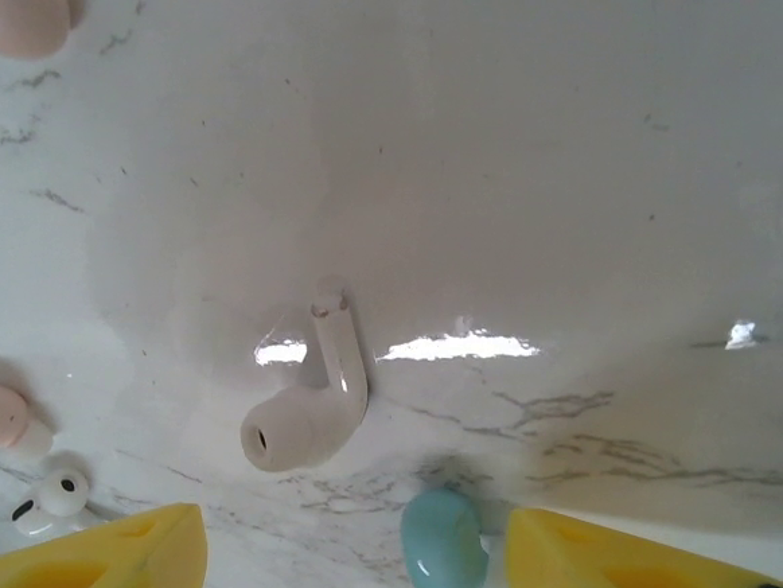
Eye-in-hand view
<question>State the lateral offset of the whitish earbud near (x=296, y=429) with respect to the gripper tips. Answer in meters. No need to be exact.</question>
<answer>left 0.01</answer>
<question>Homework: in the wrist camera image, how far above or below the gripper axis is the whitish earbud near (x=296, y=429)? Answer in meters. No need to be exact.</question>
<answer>up 0.02</answer>
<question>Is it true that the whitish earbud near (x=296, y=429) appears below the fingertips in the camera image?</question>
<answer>no</answer>
